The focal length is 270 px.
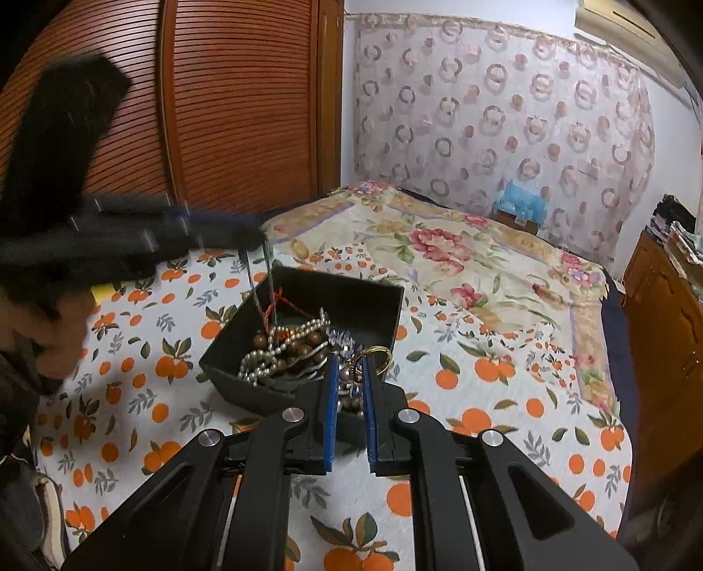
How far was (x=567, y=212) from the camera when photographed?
134.0 centimetres

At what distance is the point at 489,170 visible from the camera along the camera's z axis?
1.562m

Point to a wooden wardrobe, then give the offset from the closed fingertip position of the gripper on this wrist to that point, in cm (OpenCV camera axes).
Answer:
(246, 110), offset (-39.0, -74.1, 66.0)

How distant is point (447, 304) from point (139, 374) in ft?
2.218

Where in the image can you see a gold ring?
(378, 353)

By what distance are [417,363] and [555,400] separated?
5.91 inches

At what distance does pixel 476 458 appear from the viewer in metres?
0.061

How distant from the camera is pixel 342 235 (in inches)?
38.73

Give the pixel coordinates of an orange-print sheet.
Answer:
(483, 395)

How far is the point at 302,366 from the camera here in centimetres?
21.5

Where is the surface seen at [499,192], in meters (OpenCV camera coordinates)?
(1.060, -0.736, 1.604)

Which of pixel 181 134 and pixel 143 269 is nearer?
pixel 143 269

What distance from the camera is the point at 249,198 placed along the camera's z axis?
1006 millimetres

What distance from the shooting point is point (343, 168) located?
7.055 feet

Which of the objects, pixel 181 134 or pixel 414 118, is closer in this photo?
pixel 181 134

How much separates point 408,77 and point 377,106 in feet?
1.177

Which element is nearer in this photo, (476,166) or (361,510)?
(361,510)

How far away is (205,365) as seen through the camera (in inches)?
6.55

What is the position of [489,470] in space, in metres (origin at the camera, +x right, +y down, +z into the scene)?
(0.036, 0.045, 0.052)

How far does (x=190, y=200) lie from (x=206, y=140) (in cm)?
22.0
